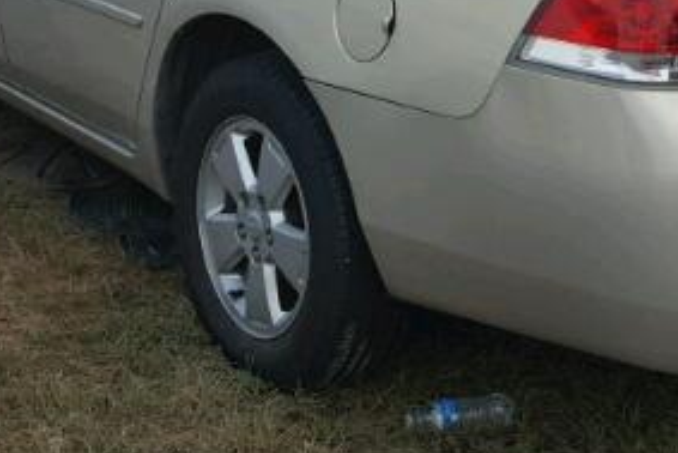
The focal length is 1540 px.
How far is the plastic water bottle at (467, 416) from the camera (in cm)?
294.3
